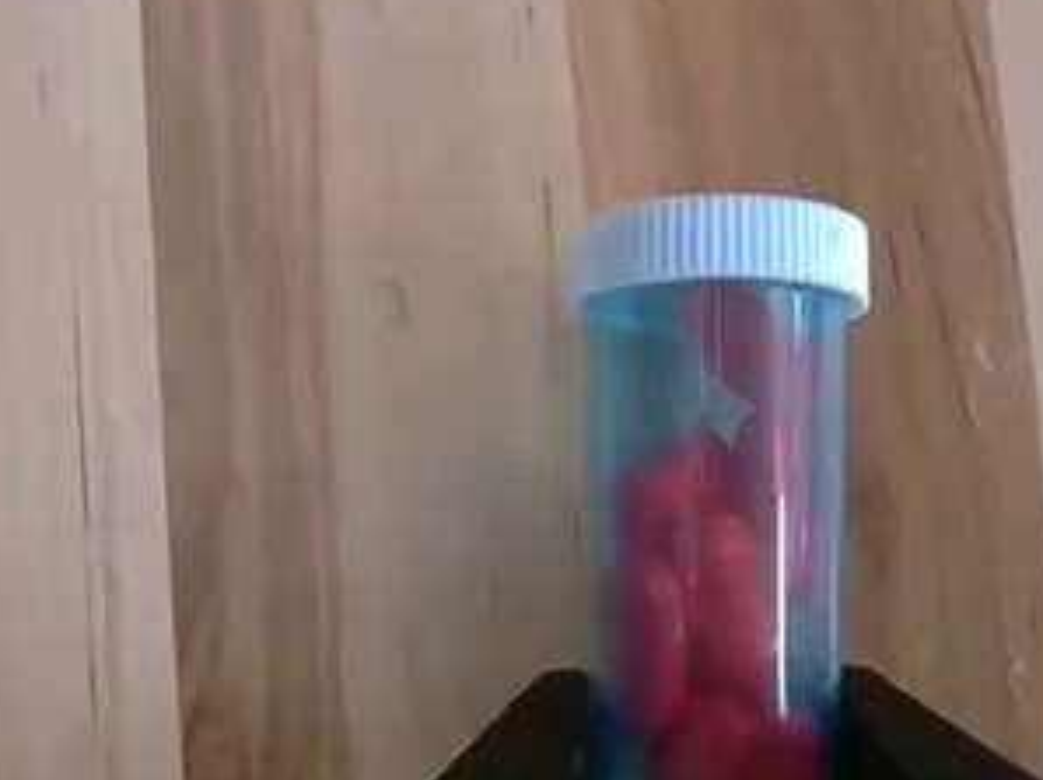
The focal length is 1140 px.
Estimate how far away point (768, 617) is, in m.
0.093
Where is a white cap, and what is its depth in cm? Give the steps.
Location: (764, 239)
Edges: (580, 246), (871, 257)
Apparent span = sqrt((871 - 580)^2 + (257 - 246)^2) = 291 px
Actual span ≈ 2.5 cm
Distance from the camera = focal length * actual span / apparent span = 1140 * 2.5 / 291 = 9.8 cm
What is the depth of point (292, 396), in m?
0.107
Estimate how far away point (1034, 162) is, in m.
0.110
